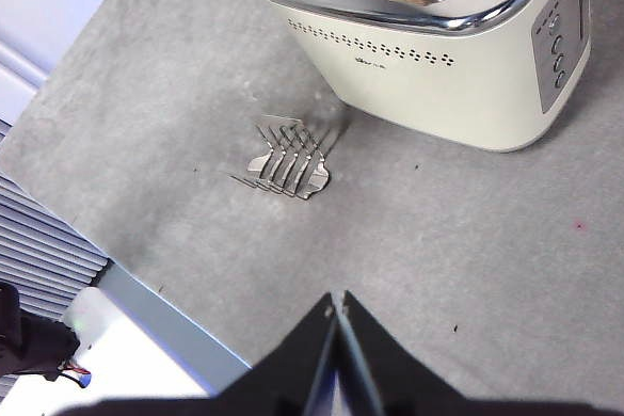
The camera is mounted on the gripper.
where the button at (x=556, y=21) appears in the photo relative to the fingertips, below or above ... above
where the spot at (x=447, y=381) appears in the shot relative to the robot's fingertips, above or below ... below
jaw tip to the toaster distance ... 259 mm
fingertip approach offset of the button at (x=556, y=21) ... 253 mm
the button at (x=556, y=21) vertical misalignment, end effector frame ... up 74 mm
